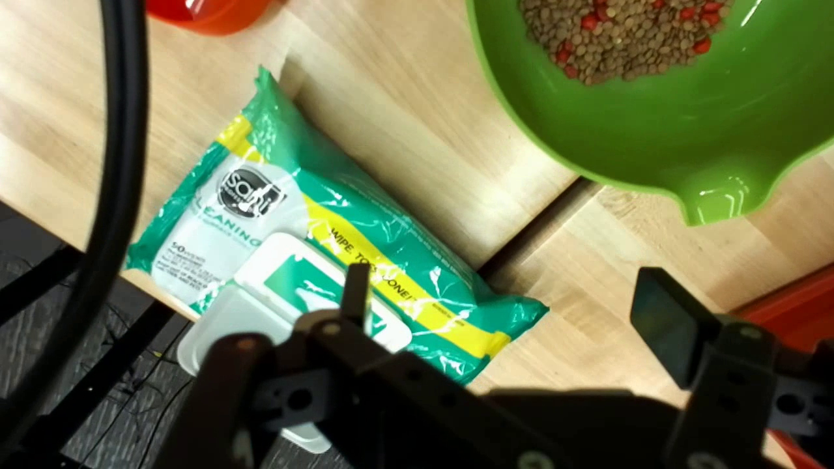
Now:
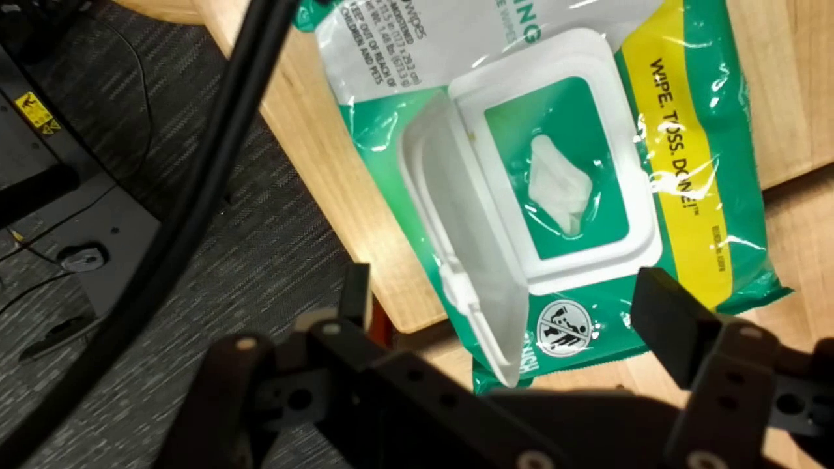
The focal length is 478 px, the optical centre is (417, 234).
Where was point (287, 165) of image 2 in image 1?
hidden
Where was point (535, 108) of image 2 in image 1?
[286, 275]
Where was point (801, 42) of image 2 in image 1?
[465, 146]
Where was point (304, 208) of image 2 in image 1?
hidden
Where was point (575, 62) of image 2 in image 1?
[286, 248]
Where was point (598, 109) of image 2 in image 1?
[316, 267]
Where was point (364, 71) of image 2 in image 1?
[187, 287]
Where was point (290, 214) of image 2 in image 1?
hidden
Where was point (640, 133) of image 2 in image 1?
hidden
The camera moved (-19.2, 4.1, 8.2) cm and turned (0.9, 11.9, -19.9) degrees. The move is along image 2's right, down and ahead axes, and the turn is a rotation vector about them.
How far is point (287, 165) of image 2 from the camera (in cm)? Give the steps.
Same point in image 1: hidden, so can't triangulate
Depth ≈ 125.5 cm
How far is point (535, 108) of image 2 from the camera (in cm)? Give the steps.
Same point in image 1: (286, 275)
Lens distortion: small
With the camera's turn undone = (286, 275) rotated by (-0.9, -11.9, 19.9) degrees = (165, 217)
Disparity in x = 165 - 535 = -370 px
Pixels from centre = 165 - 417 = -252 px
Depth = (focal length * move right - pixels from centre * move ahead) / disparity = (478 * (-19.2) - (-252) * 8.2) / (-370) = (-9177.6 - (-2066.4)) / (-370) = -7111.2 / (-370) = 19.2 cm
